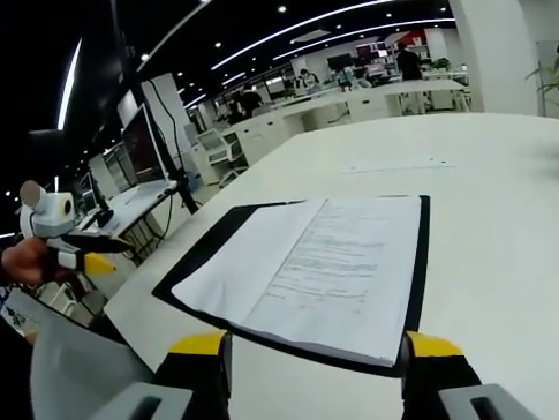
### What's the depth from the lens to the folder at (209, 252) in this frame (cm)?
50.1 cm.

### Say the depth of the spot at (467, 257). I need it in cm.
23.4 cm.

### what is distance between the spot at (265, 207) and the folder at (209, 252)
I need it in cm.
17.4 cm.

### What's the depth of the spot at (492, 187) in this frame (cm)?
32.1 cm.

